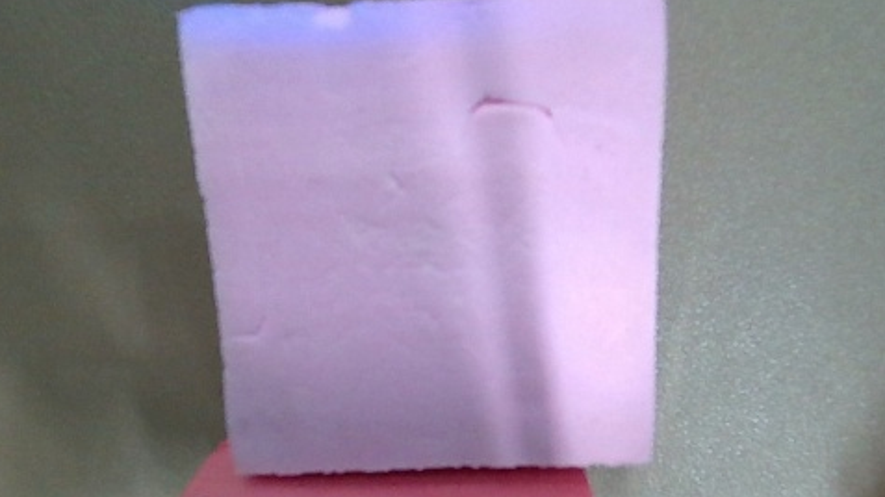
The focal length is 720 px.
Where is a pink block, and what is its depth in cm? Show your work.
Position in the image: (431, 169)
Edges: (209, 247), (658, 220)
Apparent size = √((658 − 209)² + (247 − 220)²) = 450 px
Real size ≈ 5.8 cm
Depth = focal length × real size ÷ apparent size = 720 × 5.8 ÷ 450 = 9.3 cm
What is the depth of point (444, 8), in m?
0.086
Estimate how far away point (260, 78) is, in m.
0.088
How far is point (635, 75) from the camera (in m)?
0.086
